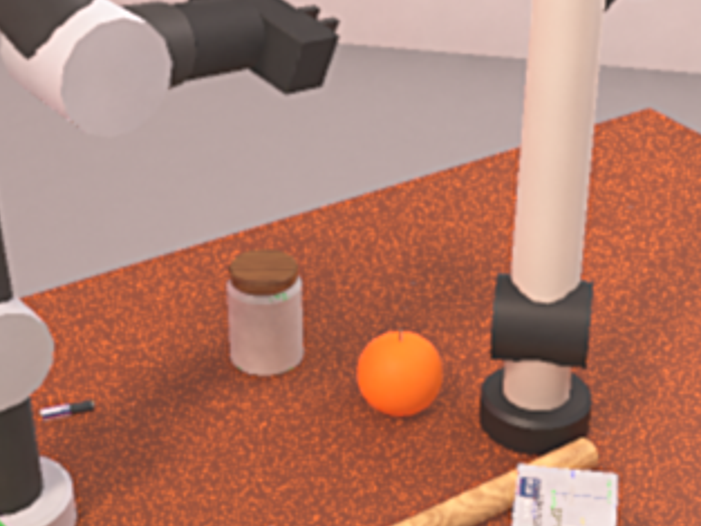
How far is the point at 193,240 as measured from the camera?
272.4cm

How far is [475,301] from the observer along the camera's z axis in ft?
4.403

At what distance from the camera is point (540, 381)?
111.8 cm

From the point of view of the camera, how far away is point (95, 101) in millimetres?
835

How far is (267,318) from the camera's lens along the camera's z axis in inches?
47.16

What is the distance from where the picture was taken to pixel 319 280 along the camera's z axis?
137.6 centimetres

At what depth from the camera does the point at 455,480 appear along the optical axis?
1111 mm

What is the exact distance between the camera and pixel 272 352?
121.6 cm

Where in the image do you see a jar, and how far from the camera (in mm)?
(265, 312), 1194 mm
